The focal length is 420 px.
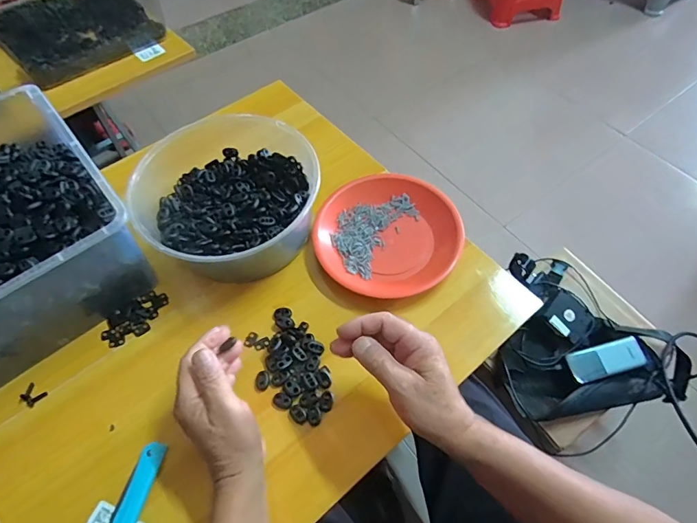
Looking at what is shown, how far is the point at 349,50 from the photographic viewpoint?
197.7 centimetres

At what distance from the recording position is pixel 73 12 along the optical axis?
0.903 meters

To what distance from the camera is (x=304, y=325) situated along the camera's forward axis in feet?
1.680

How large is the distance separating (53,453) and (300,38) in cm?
192.1

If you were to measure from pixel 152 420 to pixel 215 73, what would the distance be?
170.9cm

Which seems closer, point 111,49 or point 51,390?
point 51,390

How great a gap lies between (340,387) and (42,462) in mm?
316

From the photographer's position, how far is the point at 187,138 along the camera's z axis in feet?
1.908

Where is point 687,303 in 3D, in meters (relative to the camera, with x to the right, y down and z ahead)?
(1.084, 0.133, 1.262)

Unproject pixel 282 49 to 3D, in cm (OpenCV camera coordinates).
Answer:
(-29.7, -97.1, 192.5)

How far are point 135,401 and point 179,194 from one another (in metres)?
0.265

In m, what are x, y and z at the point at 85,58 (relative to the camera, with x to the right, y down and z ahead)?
(-0.504, -0.392, 0.833)

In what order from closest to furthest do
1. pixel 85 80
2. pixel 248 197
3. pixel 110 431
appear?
pixel 110 431
pixel 248 197
pixel 85 80

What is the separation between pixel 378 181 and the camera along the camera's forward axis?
600 mm

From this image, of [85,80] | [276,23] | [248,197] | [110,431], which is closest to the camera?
[110,431]

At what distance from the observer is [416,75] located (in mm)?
2032

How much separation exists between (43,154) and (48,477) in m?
0.392

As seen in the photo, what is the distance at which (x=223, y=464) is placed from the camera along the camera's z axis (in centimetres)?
36.9

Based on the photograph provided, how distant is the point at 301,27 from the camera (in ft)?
6.270

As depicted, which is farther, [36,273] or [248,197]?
[248,197]

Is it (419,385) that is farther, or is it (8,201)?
(8,201)

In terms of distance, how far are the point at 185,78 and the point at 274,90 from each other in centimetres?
119.6

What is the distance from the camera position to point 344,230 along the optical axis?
579mm
